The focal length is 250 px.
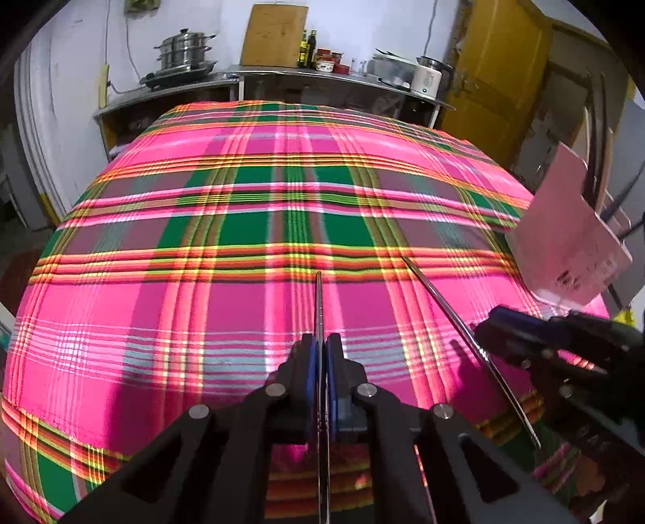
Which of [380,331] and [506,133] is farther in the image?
[506,133]

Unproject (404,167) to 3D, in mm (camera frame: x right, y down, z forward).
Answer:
(102, -130, 262)

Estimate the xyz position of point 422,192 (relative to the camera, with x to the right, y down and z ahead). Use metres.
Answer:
(0.110, -0.090, 0.236)

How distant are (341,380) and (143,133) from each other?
46.8 cm

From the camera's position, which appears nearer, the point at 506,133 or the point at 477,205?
the point at 477,205

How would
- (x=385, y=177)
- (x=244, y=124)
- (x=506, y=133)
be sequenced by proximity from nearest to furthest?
1. (x=385, y=177)
2. (x=244, y=124)
3. (x=506, y=133)

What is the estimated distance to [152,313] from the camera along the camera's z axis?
0.391 feet

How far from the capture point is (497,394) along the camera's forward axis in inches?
4.55

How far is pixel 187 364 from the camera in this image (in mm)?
108

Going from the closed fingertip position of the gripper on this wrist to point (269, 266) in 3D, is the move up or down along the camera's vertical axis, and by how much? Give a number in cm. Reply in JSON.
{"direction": "up", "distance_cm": 4.1}

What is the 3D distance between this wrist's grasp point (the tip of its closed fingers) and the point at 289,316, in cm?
2.1

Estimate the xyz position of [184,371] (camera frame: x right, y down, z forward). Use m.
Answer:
(-0.067, 0.047, 0.105)

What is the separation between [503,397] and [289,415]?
5.53 inches

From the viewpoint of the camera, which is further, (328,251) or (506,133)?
(506,133)

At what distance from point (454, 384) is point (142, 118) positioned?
4.782ft

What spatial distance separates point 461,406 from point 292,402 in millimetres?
102

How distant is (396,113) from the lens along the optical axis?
125.9 centimetres

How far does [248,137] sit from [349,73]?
128.0 centimetres

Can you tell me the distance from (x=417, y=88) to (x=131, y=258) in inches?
53.66

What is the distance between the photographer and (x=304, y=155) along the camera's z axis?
24.6 cm

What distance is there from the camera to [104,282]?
123 mm

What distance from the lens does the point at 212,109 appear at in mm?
363

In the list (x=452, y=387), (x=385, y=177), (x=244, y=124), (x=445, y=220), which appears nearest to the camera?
(x=452, y=387)

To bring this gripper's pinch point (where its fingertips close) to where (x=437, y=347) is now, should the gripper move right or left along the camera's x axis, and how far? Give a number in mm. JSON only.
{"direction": "right", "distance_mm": 72}

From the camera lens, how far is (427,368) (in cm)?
12.4

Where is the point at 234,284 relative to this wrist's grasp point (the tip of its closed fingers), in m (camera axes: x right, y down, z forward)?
(-0.049, -0.030, 0.010)

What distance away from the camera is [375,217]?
0.648ft
